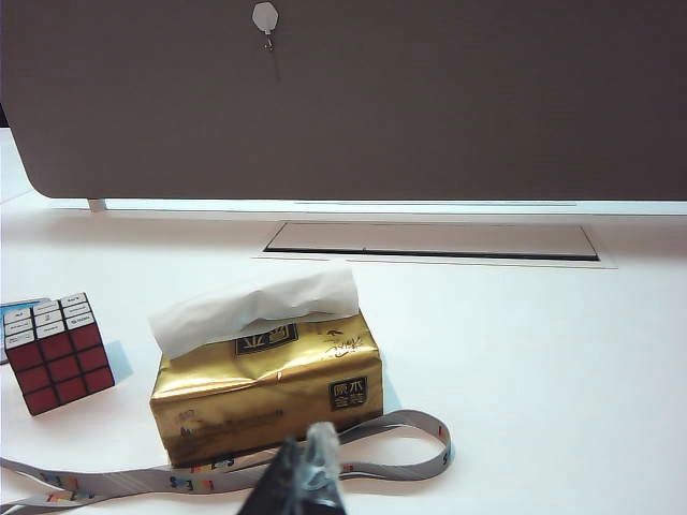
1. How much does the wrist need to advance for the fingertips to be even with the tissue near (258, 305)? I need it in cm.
about 18.2 centimeters
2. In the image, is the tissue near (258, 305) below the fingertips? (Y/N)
N
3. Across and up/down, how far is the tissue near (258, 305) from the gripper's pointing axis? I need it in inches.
2.1 inches to the left, then 4.1 inches down
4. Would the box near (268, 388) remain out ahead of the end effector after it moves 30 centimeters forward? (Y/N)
N
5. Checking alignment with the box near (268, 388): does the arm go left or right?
left
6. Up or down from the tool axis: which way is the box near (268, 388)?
down
